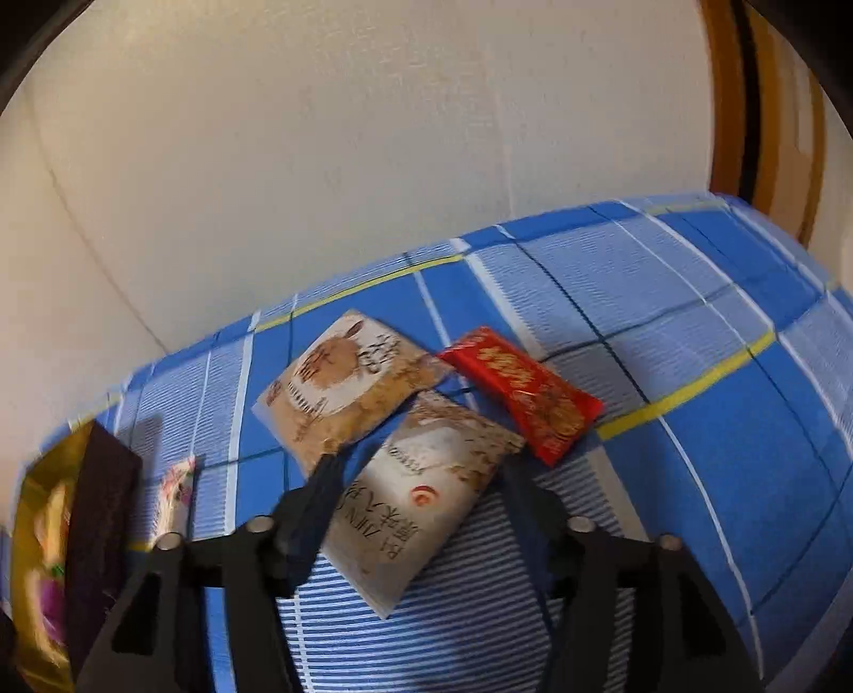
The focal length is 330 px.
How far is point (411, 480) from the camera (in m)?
0.113
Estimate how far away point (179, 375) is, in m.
0.223
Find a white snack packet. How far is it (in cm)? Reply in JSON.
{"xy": [176, 487], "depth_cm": 13.9}
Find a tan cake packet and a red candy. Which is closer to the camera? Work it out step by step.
Tan cake packet: at (360, 369), depth ≈ 14.8 cm
Red candy: at (552, 412), depth ≈ 12.3 cm
Compare the depths: 12.3 < 14.8
Closer to the camera: red candy
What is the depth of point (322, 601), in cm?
10.3
